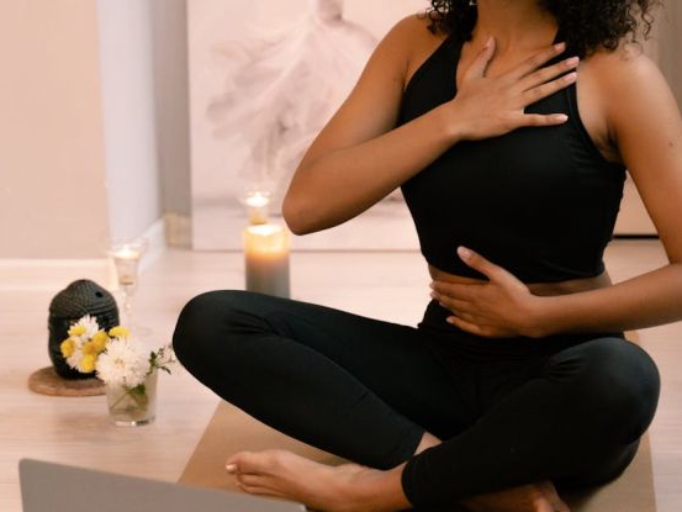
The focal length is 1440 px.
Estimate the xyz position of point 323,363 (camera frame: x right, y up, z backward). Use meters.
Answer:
(-0.02, -0.15, -1.97)

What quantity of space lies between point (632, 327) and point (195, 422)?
895 mm

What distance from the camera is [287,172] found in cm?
365

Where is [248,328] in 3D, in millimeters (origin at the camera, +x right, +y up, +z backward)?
(-127, -100, -1990)

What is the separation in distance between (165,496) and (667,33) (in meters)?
2.59

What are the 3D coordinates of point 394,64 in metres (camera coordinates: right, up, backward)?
(0.07, 0.27, -2.02)

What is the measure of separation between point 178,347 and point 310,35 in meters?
1.70

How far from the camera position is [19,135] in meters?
3.35

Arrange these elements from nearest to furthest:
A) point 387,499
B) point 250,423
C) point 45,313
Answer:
point 387,499, point 250,423, point 45,313

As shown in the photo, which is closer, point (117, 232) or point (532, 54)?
point (532, 54)

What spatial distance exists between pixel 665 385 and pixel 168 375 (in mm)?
924

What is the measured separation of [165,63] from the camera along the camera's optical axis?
3754 millimetres

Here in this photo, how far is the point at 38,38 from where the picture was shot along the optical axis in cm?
329

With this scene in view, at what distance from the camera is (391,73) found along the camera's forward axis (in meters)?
2.02

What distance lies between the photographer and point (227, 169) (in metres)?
3.68

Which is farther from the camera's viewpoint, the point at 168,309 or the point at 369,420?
the point at 168,309

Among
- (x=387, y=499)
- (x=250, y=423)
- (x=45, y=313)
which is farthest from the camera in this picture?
(x=45, y=313)

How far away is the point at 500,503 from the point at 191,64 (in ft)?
6.64

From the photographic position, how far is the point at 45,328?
3059 mm

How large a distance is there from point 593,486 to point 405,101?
23.6 inches

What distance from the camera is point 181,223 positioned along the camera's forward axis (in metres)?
3.86

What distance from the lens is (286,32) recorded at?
3588mm

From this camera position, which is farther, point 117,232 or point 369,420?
point 117,232
